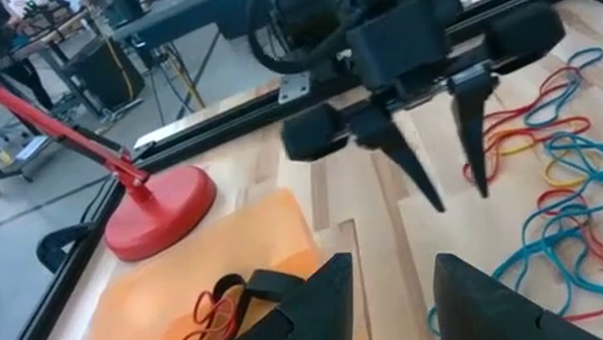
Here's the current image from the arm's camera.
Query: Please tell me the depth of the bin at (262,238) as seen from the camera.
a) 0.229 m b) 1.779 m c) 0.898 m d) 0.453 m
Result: d
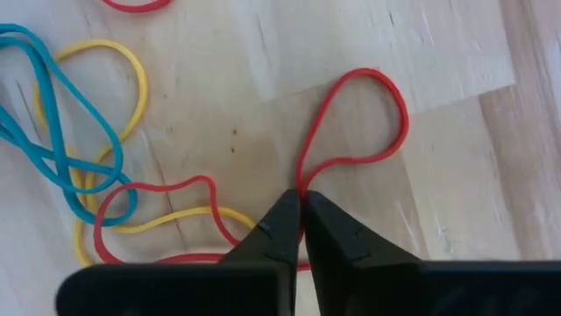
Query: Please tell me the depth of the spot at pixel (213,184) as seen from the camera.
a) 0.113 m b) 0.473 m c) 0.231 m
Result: a
